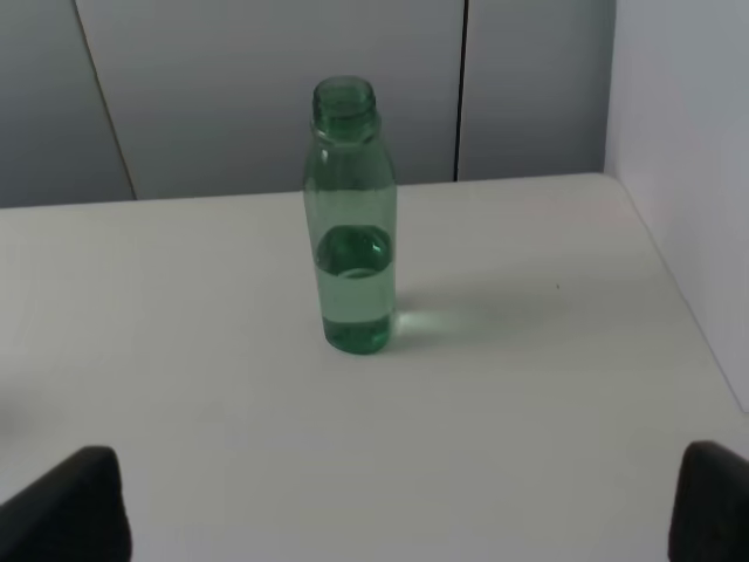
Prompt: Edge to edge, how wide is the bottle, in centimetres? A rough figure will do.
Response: 6

